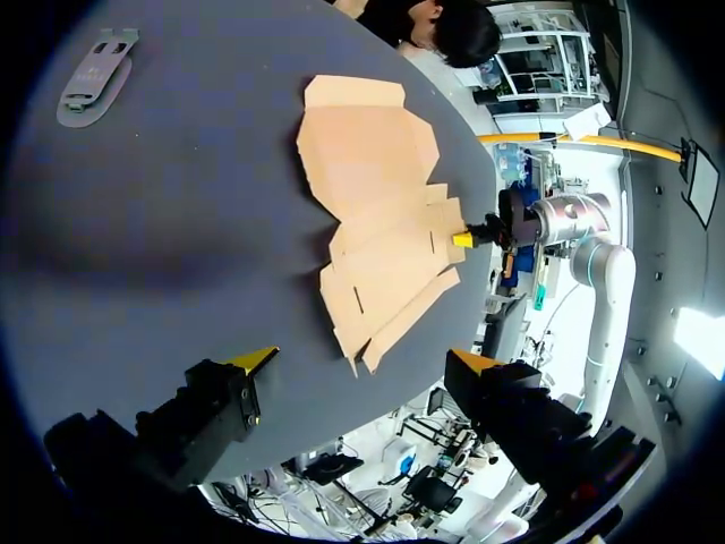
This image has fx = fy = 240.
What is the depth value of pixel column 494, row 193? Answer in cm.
69.4 cm or so.
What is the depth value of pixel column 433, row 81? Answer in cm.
167.7 cm or so.
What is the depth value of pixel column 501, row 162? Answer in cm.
299.0 cm or so.
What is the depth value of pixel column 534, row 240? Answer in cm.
39.6 cm or so.
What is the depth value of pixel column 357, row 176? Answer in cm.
27.7 cm or so.
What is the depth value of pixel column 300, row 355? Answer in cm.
26.0 cm or so.
